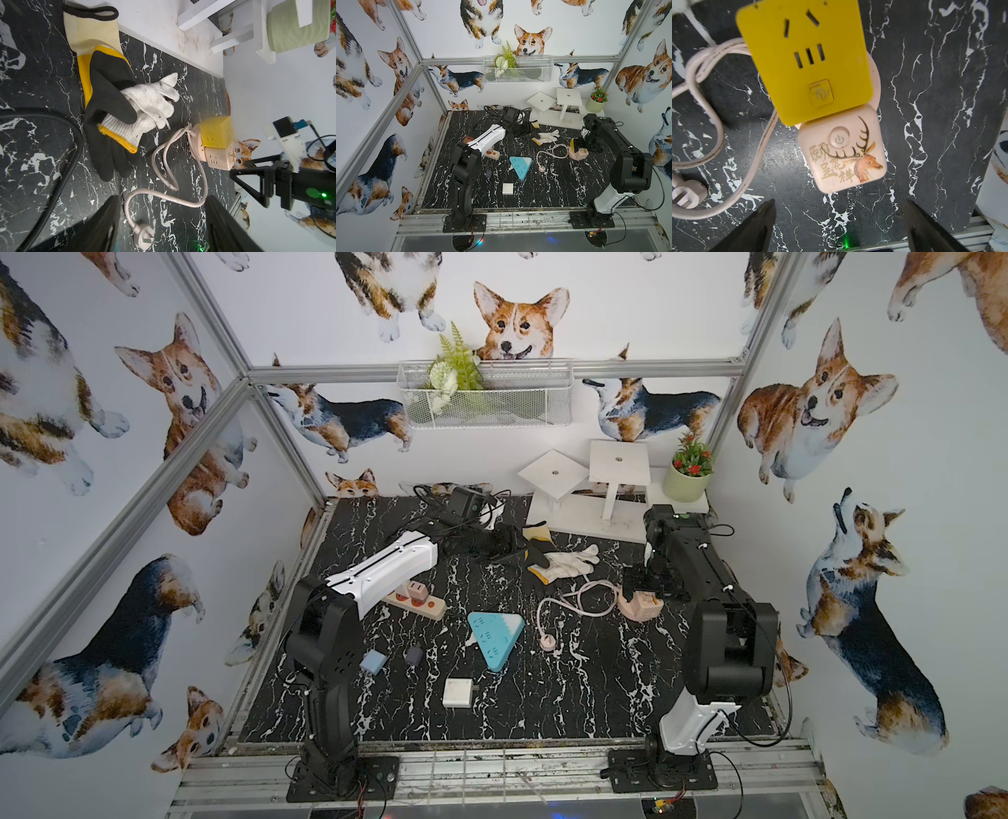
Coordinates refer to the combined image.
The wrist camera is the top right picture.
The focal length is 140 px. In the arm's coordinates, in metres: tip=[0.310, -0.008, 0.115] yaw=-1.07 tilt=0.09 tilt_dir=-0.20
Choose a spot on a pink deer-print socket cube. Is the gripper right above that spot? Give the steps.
Pink deer-print socket cube: at (842, 150)
Where the gripper would land: (839, 189)
Offset right in the image ≈ 0.002 m
Offset up in the image ≈ 0.032 m
Image right, in the arm's axes = (cos(yaw), sin(yaw)) = (cos(-1.07), sin(-1.07)) = (0.480, -0.877)
Image up, in the arm's axes = (-sin(yaw), cos(yaw)) = (0.877, 0.480)
Move = offset right × image right + offset up × image up = 0.002 × (0.480, -0.877) + 0.032 × (0.877, 0.480) = (0.029, 0.014) m
New position = tip + move = (0.310, -0.008) + (0.029, 0.014) = (0.339, 0.006) m
Length of the move = √(0.029² + 0.014²) = 0.032 m
Lined up (within 0.02 m)? 0.032 ≥ 0.02, so no
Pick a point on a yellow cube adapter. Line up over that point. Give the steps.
Yellow cube adapter: at (805, 61)
Where the gripper would land: (839, 189)
Offset right in the image ≈ -0.018 m
Offset up in the image ≈ 0.085 m
Image right, in the arm's axes = (cos(yaw), sin(yaw)) = (cos(-1.07), sin(-1.07)) = (0.480, -0.877)
Image up, in the arm's axes = (-sin(yaw), cos(yaw)) = (0.877, 0.480)
Move = offset right × image right + offset up × image up = -0.018 × (0.480, -0.877) + 0.085 × (0.877, 0.480) = (0.066, 0.057) m
New position = tip + move = (0.310, -0.008) + (0.066, 0.057) = (0.376, 0.049) m
Length of the move = √(0.066² + 0.057²) = 0.087 m
Already lined up (within 0.02 m)? 0.087 ≥ 0.02, so no
